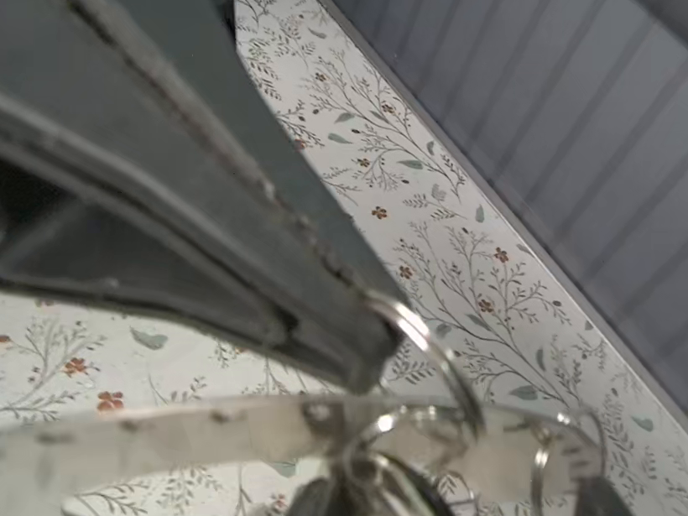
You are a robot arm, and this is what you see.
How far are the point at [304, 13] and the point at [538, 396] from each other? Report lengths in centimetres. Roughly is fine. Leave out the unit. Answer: 58
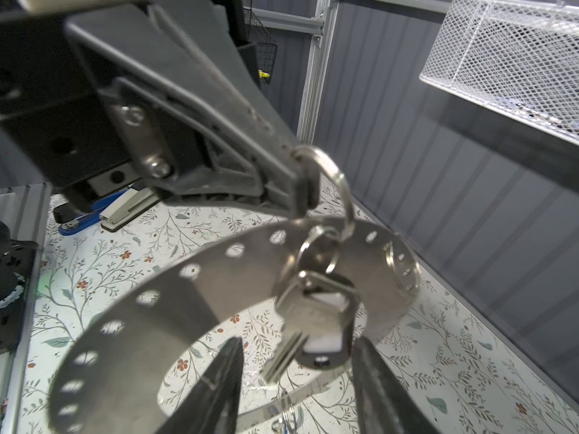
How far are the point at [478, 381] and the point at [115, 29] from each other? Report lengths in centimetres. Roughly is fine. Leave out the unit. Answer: 59
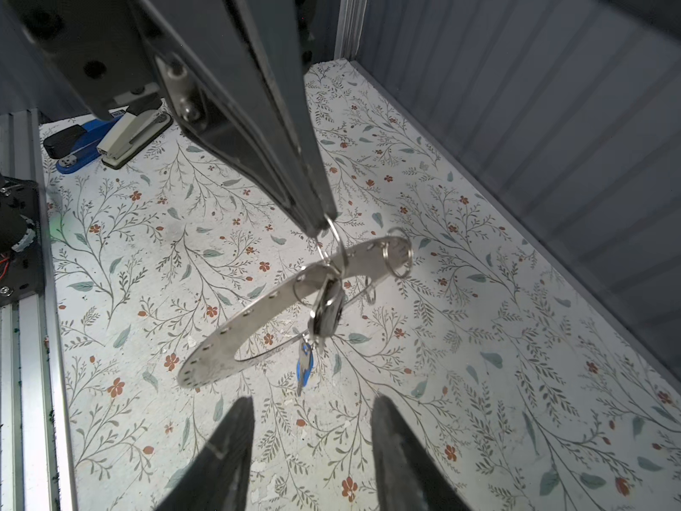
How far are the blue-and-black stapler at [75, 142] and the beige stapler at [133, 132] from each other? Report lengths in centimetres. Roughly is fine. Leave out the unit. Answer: 9
